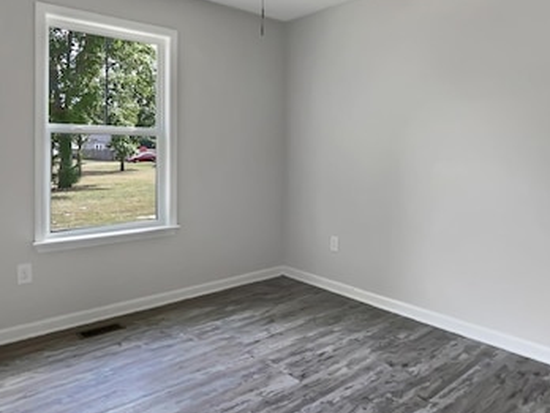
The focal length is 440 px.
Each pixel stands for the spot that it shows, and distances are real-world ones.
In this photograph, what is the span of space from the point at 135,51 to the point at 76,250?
1558 mm

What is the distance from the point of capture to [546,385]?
2362mm

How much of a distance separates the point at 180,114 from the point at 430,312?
8.00ft

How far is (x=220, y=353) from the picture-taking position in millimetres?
2704

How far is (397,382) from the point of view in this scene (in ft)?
7.86

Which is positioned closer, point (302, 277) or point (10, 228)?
point (10, 228)

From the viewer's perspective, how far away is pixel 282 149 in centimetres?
424

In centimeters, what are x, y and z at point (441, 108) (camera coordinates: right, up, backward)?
(117, 69, -301)

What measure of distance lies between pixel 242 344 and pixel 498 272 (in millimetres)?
1696

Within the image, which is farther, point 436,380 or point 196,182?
point 196,182

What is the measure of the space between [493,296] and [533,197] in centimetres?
69

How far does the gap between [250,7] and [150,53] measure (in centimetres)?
96

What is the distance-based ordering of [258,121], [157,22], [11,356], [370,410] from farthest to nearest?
1. [258,121]
2. [157,22]
3. [11,356]
4. [370,410]

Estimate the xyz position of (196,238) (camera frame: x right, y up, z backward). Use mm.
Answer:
(-664, -257, -3721)

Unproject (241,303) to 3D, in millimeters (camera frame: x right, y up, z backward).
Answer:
(-273, -766, -3560)

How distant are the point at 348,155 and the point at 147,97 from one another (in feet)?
5.60

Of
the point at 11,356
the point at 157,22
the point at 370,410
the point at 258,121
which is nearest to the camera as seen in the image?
the point at 370,410

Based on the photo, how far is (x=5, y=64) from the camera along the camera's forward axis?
8.82 ft

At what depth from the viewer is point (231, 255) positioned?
13.0 feet

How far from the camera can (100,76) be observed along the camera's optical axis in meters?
3.18

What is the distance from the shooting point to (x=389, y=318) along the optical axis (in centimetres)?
327

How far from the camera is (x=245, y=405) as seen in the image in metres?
2.17
